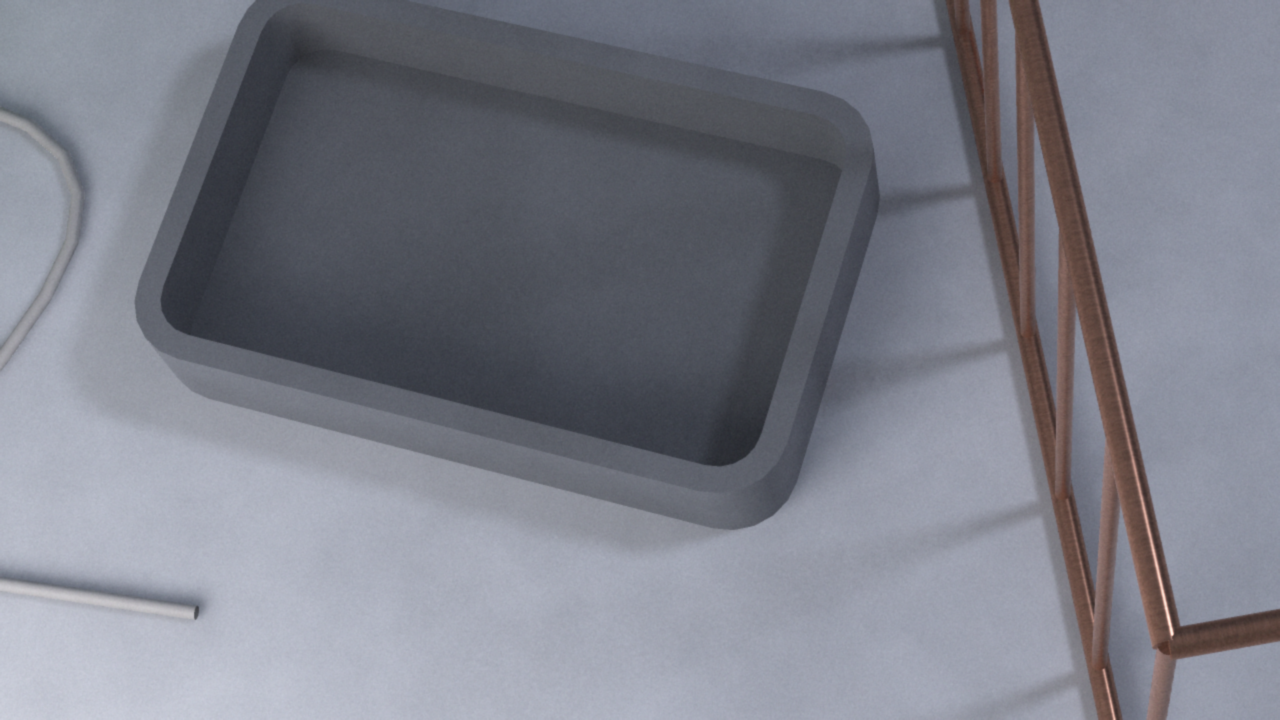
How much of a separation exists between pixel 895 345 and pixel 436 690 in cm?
15.2

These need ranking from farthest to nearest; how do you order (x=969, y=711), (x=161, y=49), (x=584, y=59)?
(x=161, y=49)
(x=584, y=59)
(x=969, y=711)

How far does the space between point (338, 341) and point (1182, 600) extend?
0.236 m

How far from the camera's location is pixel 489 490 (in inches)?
29.70

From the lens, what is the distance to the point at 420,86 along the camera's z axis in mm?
797

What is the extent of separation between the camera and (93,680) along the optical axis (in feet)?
2.461

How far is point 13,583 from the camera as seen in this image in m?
0.759

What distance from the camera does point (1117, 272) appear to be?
75.3 cm

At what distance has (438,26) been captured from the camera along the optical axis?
30.37 inches

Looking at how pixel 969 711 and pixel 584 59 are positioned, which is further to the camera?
pixel 584 59

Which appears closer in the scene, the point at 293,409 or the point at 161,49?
the point at 293,409

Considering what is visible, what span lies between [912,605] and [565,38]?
0.179m

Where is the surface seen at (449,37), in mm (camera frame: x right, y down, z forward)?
(-52, -88, 772)

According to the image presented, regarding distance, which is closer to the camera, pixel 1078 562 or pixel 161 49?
pixel 1078 562

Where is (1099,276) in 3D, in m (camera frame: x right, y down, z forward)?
(0.089, -0.016, 0.549)

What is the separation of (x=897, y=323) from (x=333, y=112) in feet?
0.563

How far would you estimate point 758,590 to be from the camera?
735 millimetres

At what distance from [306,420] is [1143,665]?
23.1cm

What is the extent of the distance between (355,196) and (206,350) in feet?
0.228

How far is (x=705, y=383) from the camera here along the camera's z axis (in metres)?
0.754

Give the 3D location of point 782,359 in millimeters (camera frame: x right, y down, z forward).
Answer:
(38, 0, 754)

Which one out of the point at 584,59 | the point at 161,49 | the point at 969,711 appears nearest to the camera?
the point at 969,711

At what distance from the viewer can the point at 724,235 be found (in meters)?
0.769
